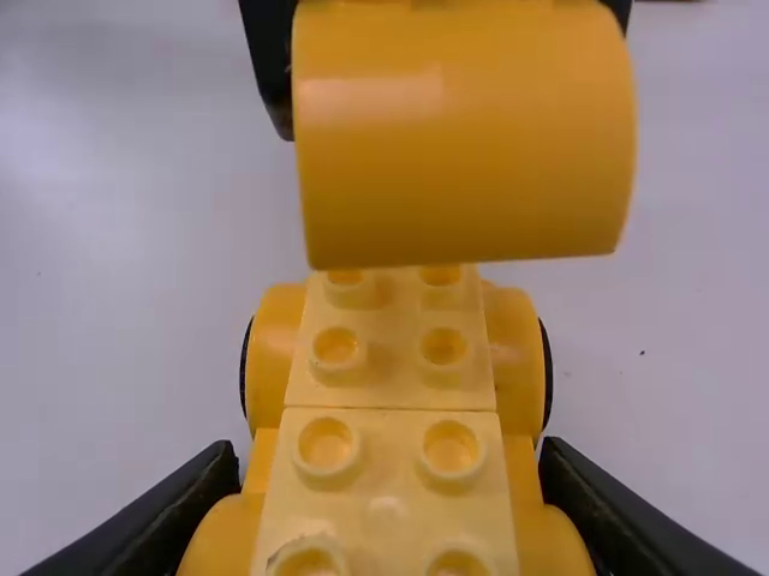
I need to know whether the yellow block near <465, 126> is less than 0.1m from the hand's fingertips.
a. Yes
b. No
a.
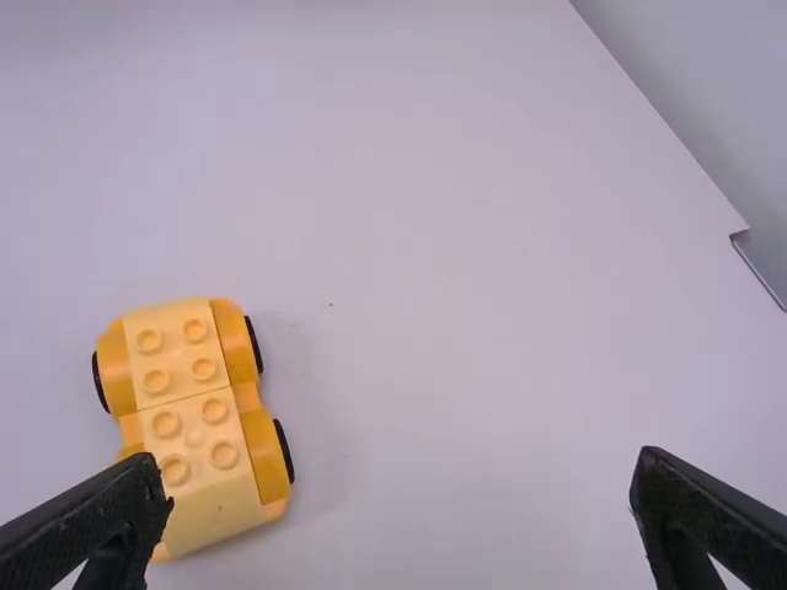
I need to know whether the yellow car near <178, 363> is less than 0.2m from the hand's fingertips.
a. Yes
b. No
a.
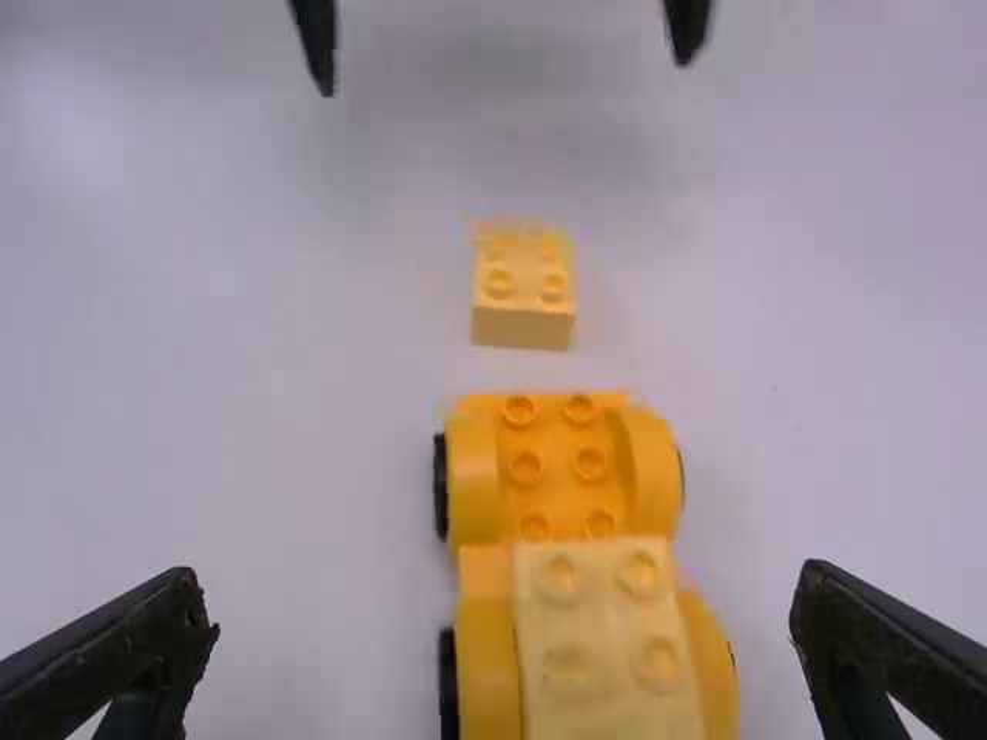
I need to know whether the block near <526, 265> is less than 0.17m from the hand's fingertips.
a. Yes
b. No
a.
